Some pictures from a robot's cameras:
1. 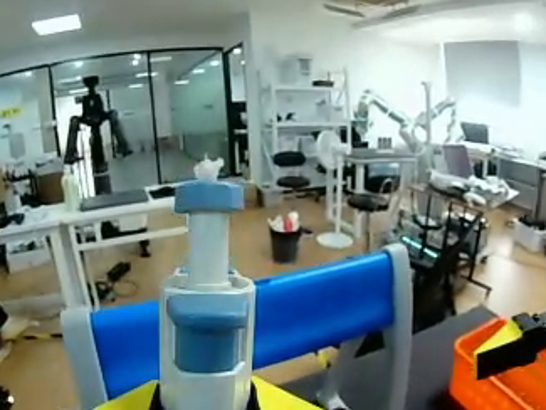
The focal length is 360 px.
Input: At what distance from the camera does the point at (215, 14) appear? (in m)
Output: 4.50 meters
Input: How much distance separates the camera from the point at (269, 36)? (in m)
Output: 4.55 meters
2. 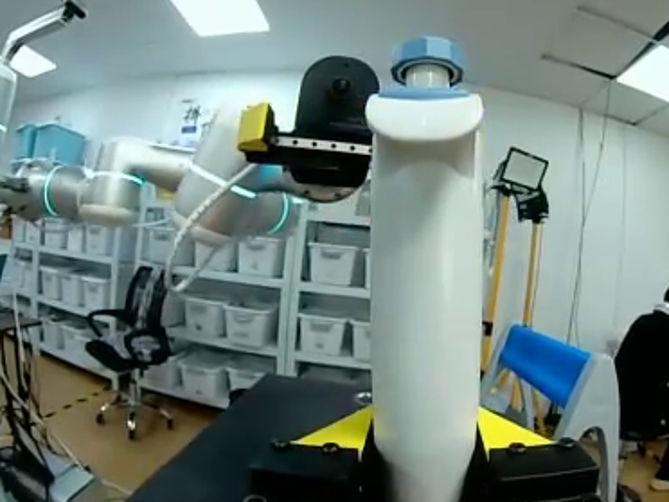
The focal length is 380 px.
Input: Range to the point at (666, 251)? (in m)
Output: 2.34 meters
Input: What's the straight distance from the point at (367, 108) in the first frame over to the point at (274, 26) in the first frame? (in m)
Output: 2.55 meters
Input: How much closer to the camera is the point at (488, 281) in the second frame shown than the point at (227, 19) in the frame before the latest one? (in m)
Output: 2.74 meters
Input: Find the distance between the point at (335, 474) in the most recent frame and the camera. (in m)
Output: 0.06 meters
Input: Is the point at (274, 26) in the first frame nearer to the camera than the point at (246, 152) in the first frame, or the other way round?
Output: The point at (274, 26) in the first frame
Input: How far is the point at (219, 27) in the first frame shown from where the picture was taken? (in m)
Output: 5.25 meters
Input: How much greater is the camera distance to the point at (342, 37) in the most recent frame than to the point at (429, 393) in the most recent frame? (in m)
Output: 2.30 meters
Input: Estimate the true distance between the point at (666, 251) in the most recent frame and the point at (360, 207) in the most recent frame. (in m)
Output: 2.66 meters
